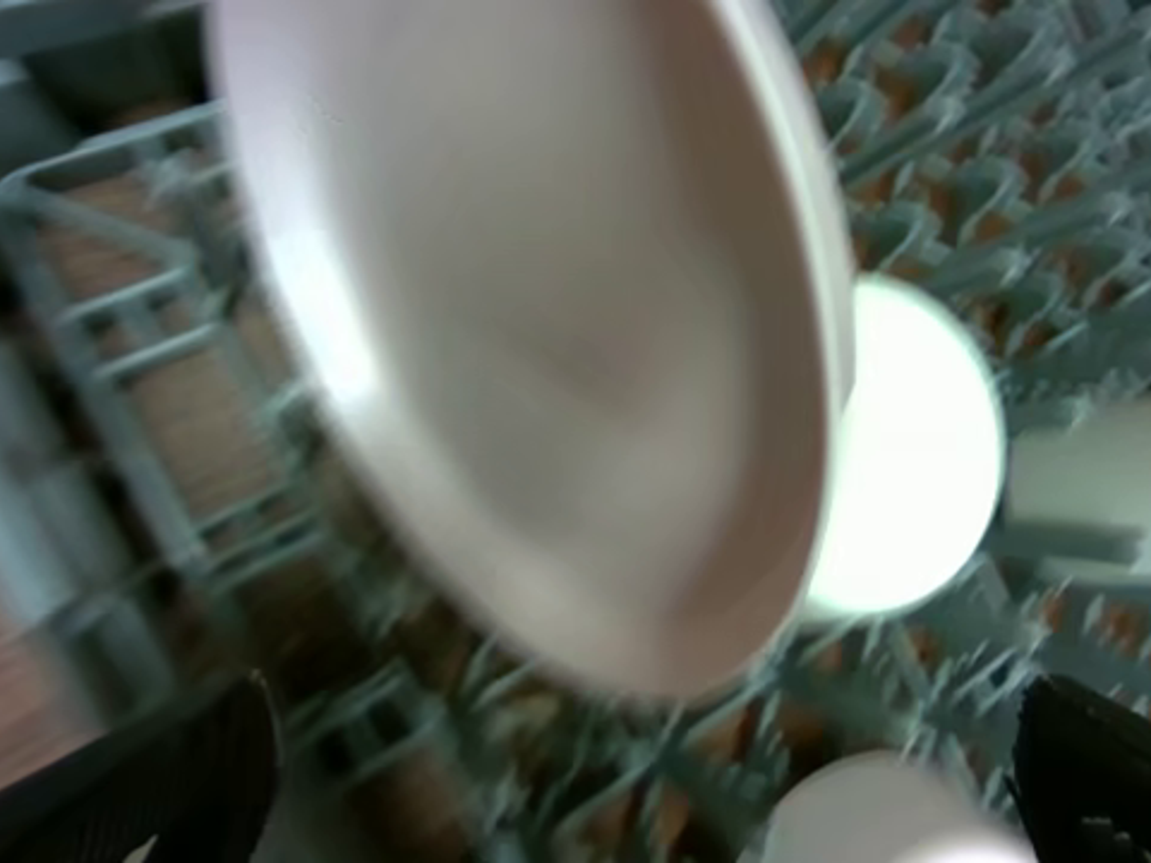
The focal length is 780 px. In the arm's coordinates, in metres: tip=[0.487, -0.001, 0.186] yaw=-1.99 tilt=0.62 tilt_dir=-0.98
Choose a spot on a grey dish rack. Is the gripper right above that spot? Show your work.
Grey dish rack: pixel (1085, 176)
Spot straight below the gripper: (455, 572)
Gap right in the image ≈ 0.277 m
Gap up in the image ≈ 0.174 m
Image right, in the arm's axes = (cos(yaw), sin(yaw)) = (cos(-1.99), sin(-1.99)) = (-0.407, -0.913)
Image up, in the arm's axes = (-sin(yaw), cos(yaw)) = (0.913, -0.407)
Move = gap right × image right + gap up × image up = 0.277 × (-0.407, -0.913) + 0.174 × (0.913, -0.407) = (0.046, -0.324) m
Target = tip + move = (0.487, -0.001) + (0.046, -0.324) = (0.533, -0.325) m
Length of the move = √(0.046² + (-0.324)²) = 0.327 m
Lined up (within 0.02 m)? 0.327 ≥ 0.02, so no
